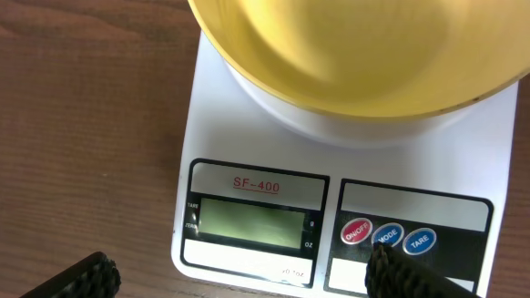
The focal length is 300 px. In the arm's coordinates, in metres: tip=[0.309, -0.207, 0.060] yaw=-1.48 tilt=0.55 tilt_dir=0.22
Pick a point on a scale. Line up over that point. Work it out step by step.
Scale: at (221, 136)
Where the gripper would land: (246, 241)
Offset right in the picture ≈ -0.012 m
Offset up in the picture ≈ 0.051 m
Picture right, in the arm's axes = (cos(yaw), sin(yaw)) = (cos(-1.48), sin(-1.48)) = (0.091, -0.996)
Picture up, in the arm's axes = (-sin(yaw), cos(yaw)) = (0.996, 0.091)
Move = offset right × picture right + offset up × picture up = -0.012 × (0.091, -0.996) + 0.051 × (0.996, 0.091) = (0.050, 0.017) m
New position = tip + move = (0.309, -0.207) + (0.050, 0.017) = (0.359, -0.190) m
Length of the move = √(0.050² + 0.017²) = 0.053 m
Already lined up (within 0.02 m)? 0.053 ≥ 0.02, so no
